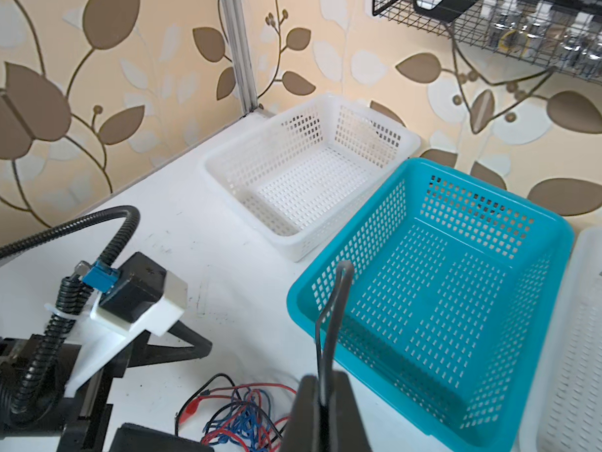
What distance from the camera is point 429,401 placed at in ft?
1.389

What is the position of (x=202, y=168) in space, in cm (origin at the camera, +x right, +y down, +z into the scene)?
(-18.4, -10.5, 63.7)

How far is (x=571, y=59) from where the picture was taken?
290 mm

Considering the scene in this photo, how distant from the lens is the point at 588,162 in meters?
0.478

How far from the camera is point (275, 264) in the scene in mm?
582

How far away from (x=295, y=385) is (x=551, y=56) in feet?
1.490

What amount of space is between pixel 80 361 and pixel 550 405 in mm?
506

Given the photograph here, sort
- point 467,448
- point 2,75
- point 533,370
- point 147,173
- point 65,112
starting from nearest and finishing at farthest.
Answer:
point 467,448, point 533,370, point 2,75, point 65,112, point 147,173

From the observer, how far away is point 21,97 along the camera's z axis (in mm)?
572

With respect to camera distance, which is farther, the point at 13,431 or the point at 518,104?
the point at 518,104

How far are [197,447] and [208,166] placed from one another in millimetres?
481

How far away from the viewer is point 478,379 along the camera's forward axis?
430mm

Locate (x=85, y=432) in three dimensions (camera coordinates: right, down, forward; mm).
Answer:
(-144, 128, 239)

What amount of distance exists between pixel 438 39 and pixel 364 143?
0.237 meters

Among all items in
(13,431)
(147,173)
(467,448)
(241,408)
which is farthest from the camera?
(147,173)

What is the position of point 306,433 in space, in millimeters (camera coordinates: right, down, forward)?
(1, 42, 75)

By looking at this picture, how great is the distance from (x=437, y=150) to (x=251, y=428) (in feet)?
1.702

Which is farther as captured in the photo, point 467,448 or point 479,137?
point 479,137

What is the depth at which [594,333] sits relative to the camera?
0.459 metres

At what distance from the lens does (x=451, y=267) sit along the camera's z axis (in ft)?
1.790

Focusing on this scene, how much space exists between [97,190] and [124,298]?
2.018 ft

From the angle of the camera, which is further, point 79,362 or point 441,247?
point 441,247

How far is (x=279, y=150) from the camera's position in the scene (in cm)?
75.1
